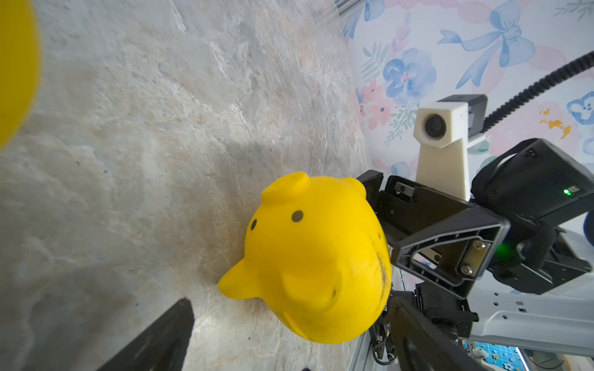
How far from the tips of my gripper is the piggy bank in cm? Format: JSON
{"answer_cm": 2.1}

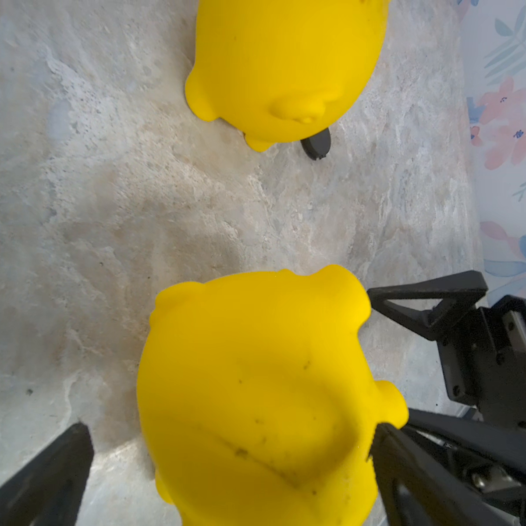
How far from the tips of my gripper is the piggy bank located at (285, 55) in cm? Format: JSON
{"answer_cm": 14.6}

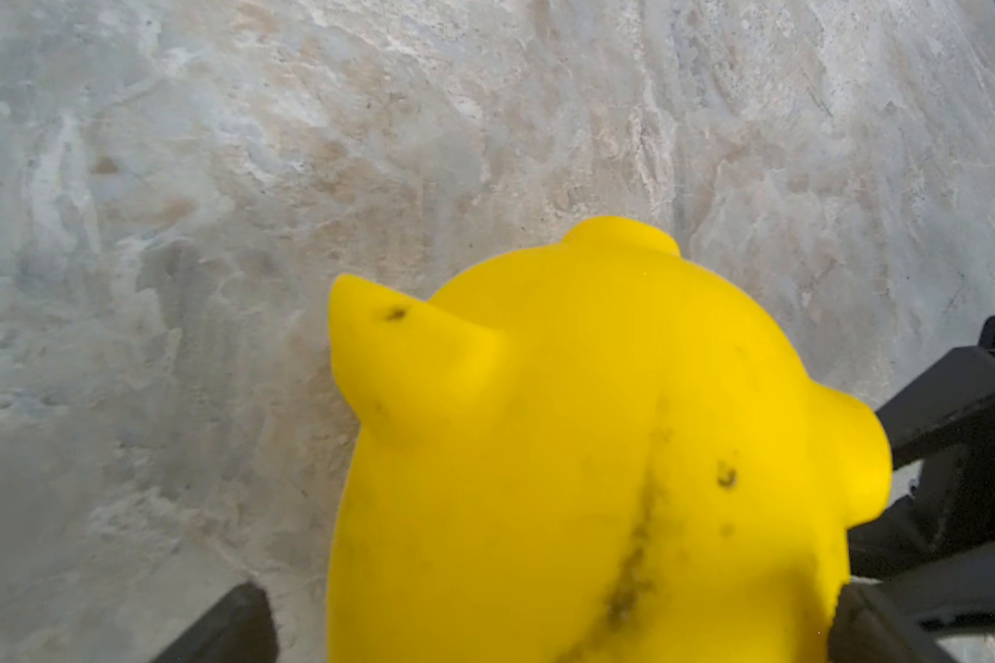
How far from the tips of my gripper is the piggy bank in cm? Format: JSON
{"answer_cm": 2.2}

